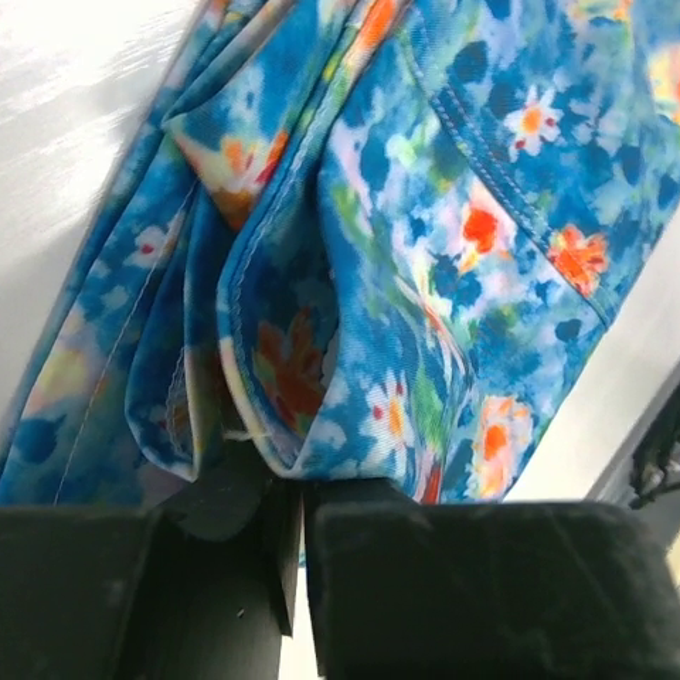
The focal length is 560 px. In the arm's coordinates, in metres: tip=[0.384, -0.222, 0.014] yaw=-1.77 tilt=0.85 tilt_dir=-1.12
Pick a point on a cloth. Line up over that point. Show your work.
Cloth: at (383, 218)
Where the gripper would land: (299, 406)
Error right in the image ≈ 0.014 m
Error up in the image ≈ 0.051 m
Image right, in the arm's axes = (cos(yaw), sin(yaw)) = (cos(-1.77), sin(-1.77)) = (-0.198, -0.980)
Image up, in the arm's axes = (-sin(yaw), cos(yaw)) = (0.980, -0.198)
Move = error right × image right + error up × image up = 0.014 × (-0.198, -0.980) + 0.051 × (0.980, -0.198) = (0.047, -0.024) m
Goal = tip + move = (0.384, -0.222) + (0.047, -0.024) = (0.431, -0.246) m
Length of the move = √(0.047² + (-0.024)²) = 0.053 m
Already lined up (within 0.02 m)? 0.053 ≥ 0.02, so no
